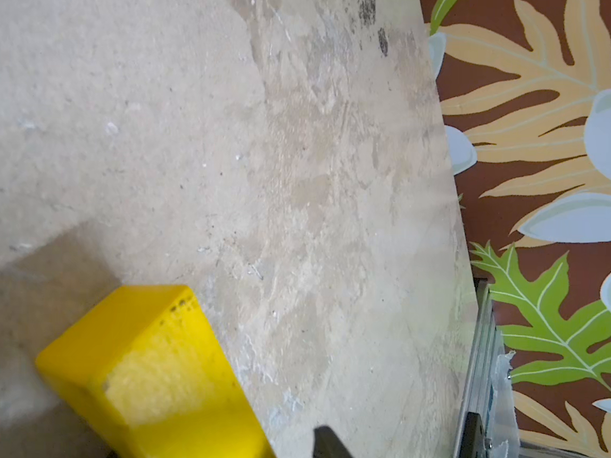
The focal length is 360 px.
[request] What's the camera's distance to the yellow wood block @ (157, 373)?
[reply] 0.065 m
[request] Compared with the spot at pixel (587, 78), is the spot at pixel (164, 457) closer to the camera? Return a boolean.
[reply] true
[request] the depth at the spot at pixel (96, 450)?
[reply] 0.079 m
[request] Does the camera see the spot at pixel (257, 440) at a greater distance than the spot at pixel (604, 182)? Return a boolean.
[reply] false
[request] Looking at this photo, would you say the spot at pixel (122, 125) is nearer to the camera than the spot at pixel (241, 252)? Return a boolean.
[reply] true
